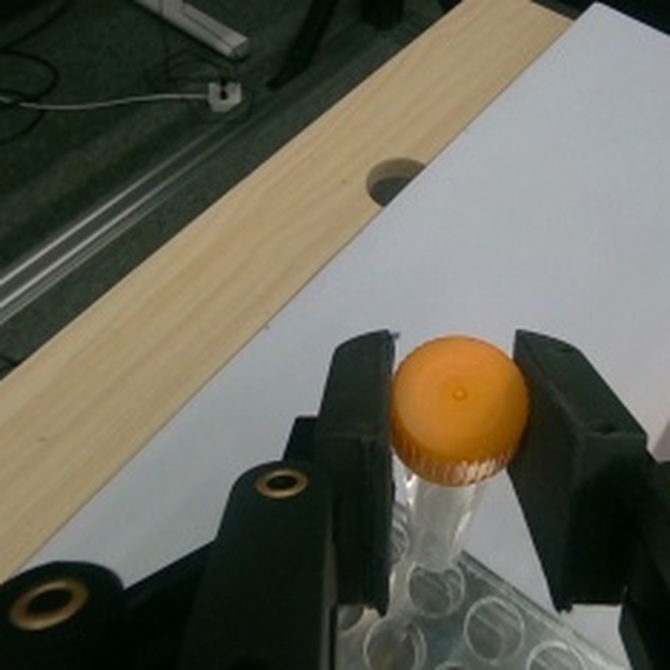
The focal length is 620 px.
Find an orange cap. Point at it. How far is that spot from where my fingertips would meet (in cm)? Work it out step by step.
Where the fingertips would meet: at (448, 385), depth ≈ 11.4 cm
Orange cap: at (459, 399), depth ≈ 8.9 cm
Forward = object depth - fingertip depth = 8.9 - 11.4 = -2.5 cm
Right of the fingertips ≈ 0.0 cm
Down from the fingertips ≈ 0.0 cm
Distance = √(forward² + right² + down²) = √((-2.5)² + 0.0² + 0.0²) = 2.5 cm
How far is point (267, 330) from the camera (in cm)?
33.4
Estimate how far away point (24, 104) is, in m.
1.329
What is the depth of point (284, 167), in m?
0.423
